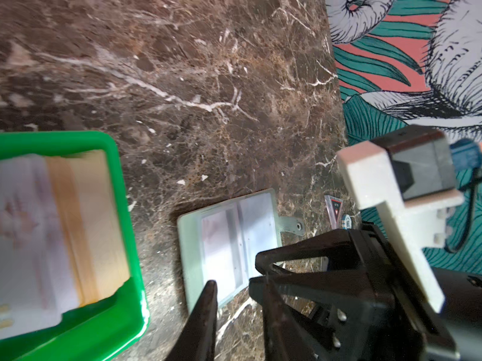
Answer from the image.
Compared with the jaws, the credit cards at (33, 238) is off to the left.
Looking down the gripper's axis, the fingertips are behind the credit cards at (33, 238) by 2cm.
